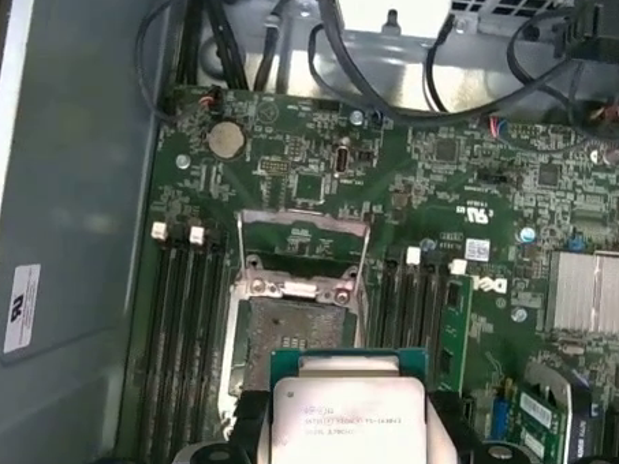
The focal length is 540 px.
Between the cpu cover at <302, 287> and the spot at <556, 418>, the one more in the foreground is the spot at <556, 418>.
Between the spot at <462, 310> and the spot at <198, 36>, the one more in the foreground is the spot at <462, 310>.
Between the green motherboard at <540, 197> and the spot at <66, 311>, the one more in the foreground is the spot at <66, 311>.
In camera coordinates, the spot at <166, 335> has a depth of 0.302 metres.
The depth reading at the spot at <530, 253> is 0.294 metres.
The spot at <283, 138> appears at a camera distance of 0.304 metres.
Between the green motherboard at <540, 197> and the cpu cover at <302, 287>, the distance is 0.141 metres.
